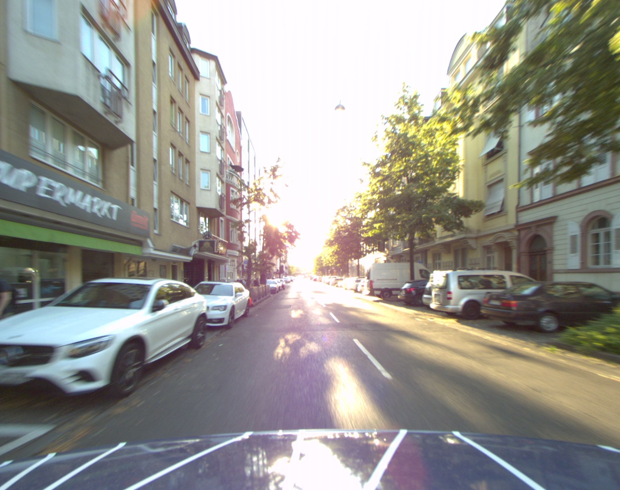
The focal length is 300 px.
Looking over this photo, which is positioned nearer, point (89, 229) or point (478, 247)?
point (89, 229)

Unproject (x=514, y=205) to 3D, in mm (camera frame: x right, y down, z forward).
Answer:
(11752, -2145, 17909)

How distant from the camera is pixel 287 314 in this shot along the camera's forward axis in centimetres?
1366

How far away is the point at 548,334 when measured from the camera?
319 inches

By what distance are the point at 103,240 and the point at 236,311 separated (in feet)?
16.0

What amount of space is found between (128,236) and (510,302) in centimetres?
1252

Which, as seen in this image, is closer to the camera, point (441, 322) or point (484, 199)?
point (441, 322)

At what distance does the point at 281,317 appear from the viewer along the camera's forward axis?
13.0 meters

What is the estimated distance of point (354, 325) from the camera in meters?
10.3

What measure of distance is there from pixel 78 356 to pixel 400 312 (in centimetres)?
1352

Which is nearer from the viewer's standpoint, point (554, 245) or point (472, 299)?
point (472, 299)

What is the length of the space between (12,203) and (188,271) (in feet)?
65.3

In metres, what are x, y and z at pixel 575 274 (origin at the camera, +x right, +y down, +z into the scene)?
(11.84, 1.37, 13.65)

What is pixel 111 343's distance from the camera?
12.2ft

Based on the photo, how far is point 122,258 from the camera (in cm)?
1227

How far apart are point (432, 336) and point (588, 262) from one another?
9717 millimetres

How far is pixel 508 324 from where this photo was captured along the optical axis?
835cm

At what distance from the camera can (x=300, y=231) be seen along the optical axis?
2718cm

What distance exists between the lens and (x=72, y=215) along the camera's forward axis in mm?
8096

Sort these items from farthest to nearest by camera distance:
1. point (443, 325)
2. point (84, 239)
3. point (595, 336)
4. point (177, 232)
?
point (177, 232) > point (443, 325) > point (84, 239) > point (595, 336)

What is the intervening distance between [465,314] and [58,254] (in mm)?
13695

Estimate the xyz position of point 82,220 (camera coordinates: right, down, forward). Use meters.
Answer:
(-6.41, -0.67, 8.38)

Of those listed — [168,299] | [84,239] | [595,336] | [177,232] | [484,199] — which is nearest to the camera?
[168,299]
